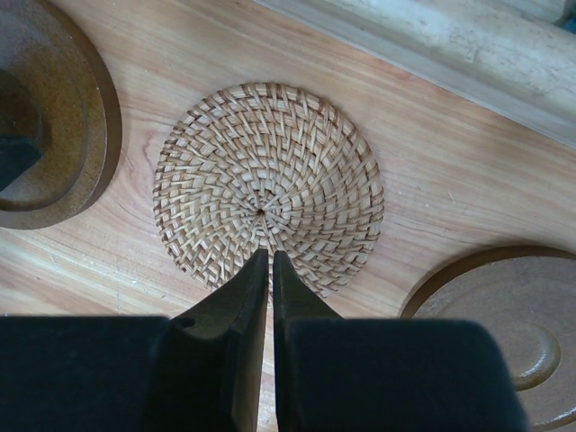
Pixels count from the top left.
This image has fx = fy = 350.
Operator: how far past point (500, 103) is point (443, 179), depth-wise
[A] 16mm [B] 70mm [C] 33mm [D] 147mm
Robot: C
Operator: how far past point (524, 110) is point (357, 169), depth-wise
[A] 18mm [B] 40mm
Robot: B
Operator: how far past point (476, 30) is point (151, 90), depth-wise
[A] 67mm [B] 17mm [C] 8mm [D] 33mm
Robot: A
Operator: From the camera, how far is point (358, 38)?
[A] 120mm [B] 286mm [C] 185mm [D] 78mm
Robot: A
